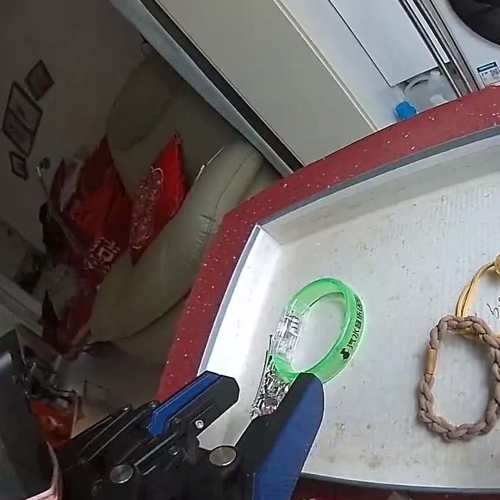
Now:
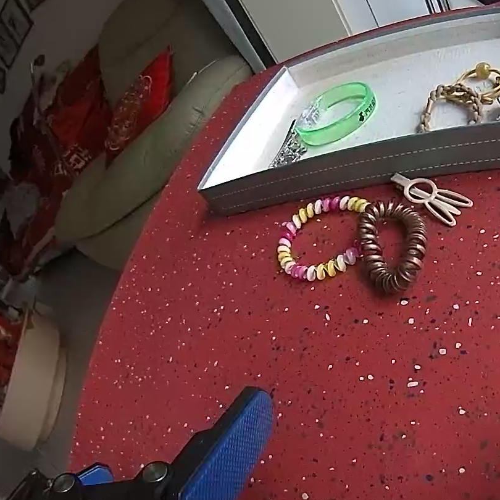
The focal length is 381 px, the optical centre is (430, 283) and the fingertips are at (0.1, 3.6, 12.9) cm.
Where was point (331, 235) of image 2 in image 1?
out of view
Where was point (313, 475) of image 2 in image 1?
out of view
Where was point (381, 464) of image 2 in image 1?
out of view
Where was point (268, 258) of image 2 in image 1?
out of view
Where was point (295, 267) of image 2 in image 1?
out of view
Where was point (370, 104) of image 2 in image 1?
[355, 327]
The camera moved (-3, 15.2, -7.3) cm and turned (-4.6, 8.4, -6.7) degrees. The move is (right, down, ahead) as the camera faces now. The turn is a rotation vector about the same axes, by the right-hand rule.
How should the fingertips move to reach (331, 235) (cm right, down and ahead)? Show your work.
In image 1: out of view, so can't triangulate
Estimated depth: about 23.9 cm
Right of the camera: about -6.5 cm
Down from the camera: about -3.1 cm
Offset = (right, down, depth) - fingertips = (-6.5, -3.1, 23.9) - (0.1, 3.6, 12.9) = (-6.6, -6.7, 11.0) cm
Is that point where the fingertips would close? no
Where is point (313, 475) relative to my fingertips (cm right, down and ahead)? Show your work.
In image 1: out of view, so can't triangulate
Estimated depth: about 16.1 cm
Right of the camera: about -5.7 cm
Down from the camera: about 9.3 cm
Offset = (right, down, depth) - fingertips = (-5.7, 9.3, 16.1) - (0.1, 3.6, 12.9) = (-5.8, 5.7, 3.2) cm
Is that point where the fingertips would close? no
